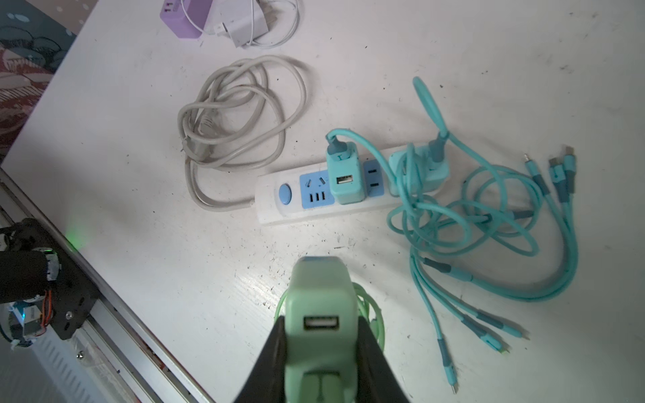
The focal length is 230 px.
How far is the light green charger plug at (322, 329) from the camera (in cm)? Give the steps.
Physical size ≈ 2.5 cm
Edges: (285, 329), (357, 330)
Size in pixels = sqrt((357 - 285)^2 + (330 - 329)^2) = 72 px
Distance = focal length * physical size / size in pixels = 230 * 2.5 / 72 = 8.0 cm
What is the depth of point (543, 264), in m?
0.199
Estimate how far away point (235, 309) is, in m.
0.260
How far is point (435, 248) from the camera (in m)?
0.220
